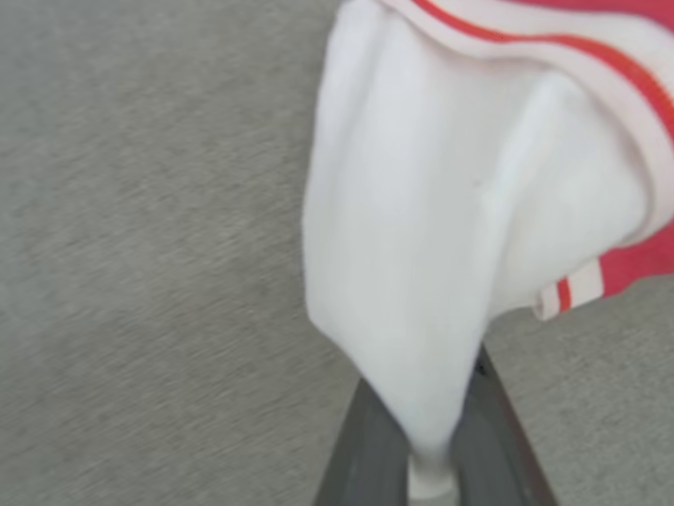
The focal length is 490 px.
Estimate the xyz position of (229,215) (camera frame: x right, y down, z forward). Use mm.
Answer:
(-31, -11, 149)

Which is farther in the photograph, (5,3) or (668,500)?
(5,3)

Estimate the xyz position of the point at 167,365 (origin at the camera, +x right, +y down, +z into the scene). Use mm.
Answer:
(-48, 33, 154)

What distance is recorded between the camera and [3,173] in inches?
6.43

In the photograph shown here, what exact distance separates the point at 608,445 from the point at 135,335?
0.147m

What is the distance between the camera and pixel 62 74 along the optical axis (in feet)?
0.526

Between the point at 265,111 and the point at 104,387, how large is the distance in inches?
3.70

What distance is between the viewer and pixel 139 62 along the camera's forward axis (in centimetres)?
15.5

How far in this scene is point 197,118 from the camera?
15.1 centimetres

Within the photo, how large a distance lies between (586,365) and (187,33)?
158 mm

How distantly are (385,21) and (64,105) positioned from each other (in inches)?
4.06

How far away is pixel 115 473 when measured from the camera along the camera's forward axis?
159mm

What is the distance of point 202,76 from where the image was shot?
0.495ft

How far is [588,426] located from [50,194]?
17.8cm

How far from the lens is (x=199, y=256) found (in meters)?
0.151

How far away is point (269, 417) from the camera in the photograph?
150 mm

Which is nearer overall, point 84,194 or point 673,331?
point 673,331

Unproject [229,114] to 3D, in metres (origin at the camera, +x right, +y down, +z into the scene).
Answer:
(-0.031, -0.041, 0.149)

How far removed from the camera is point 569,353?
13.8 centimetres

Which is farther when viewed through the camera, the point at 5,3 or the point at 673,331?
the point at 5,3
